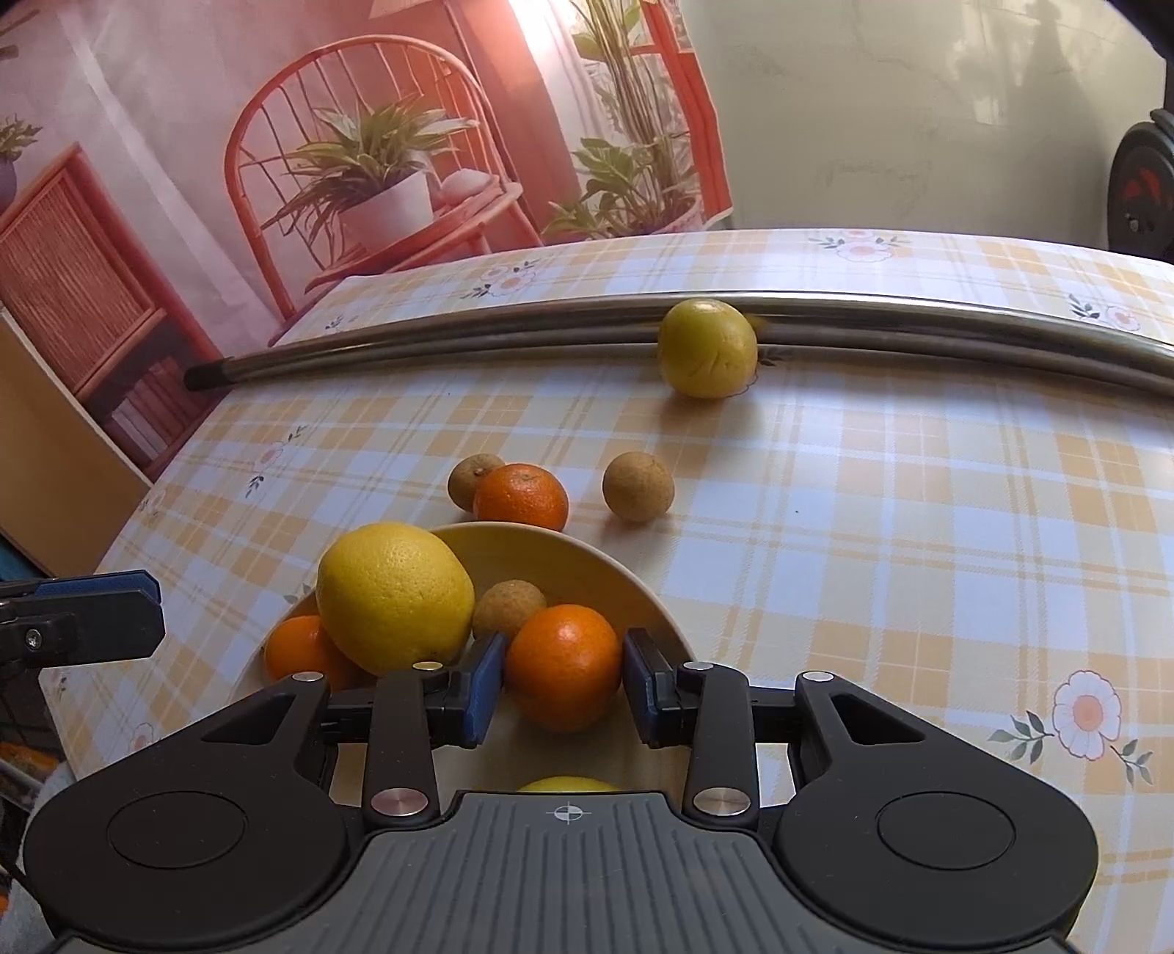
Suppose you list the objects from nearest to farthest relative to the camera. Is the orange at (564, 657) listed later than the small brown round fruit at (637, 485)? no
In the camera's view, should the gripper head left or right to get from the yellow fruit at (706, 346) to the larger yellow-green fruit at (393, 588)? left
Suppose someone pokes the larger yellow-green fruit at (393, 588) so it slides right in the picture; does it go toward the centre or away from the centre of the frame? toward the centre
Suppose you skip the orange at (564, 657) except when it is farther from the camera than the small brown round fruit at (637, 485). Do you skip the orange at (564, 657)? yes
